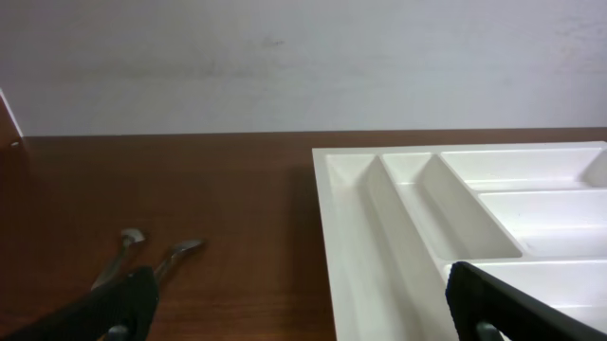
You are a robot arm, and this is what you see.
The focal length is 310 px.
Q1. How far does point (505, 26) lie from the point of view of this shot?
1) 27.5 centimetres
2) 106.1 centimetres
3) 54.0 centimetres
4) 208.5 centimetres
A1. 3

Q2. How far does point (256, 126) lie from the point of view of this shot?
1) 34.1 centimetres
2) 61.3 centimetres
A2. 2

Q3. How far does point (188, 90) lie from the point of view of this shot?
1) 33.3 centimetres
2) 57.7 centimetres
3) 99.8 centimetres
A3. 2

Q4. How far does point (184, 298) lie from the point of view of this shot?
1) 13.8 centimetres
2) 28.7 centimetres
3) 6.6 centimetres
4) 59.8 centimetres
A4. 2

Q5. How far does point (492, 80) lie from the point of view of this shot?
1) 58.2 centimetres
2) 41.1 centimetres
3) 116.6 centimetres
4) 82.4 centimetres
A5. 1

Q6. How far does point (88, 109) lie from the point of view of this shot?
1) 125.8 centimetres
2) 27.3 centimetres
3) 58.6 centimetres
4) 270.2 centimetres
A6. 3

